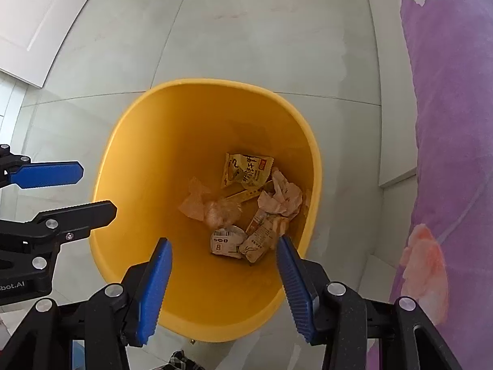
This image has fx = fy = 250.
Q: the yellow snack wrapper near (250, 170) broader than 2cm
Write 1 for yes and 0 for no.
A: 1
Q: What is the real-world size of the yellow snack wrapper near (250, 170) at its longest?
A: 7.5cm.
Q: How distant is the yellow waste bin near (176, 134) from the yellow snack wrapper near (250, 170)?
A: 13.1cm.
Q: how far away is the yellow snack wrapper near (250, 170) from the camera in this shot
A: 38.0cm.
